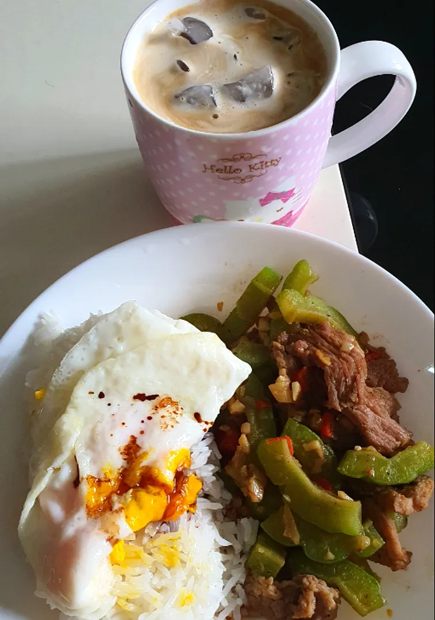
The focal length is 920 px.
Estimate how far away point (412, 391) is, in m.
0.410
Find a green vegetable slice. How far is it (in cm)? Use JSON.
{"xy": [308, 491], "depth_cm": 39.2}
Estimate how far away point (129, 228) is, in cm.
47.5
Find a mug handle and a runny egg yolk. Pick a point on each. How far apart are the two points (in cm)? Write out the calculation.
Mug handle: at (387, 110), depth: about 42.1 cm
Runny egg yolk: at (144, 491), depth: about 37.5 cm
Difference across the image: about 19.7 cm
Depth difference = 42.1 - 37.5 = 4.6 cm
Distance = sqrt(difference across the image^2 + depth difference^2) = sqrt(19.7^2 + 4.6^2) = 20.2 cm
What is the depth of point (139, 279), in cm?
42.5
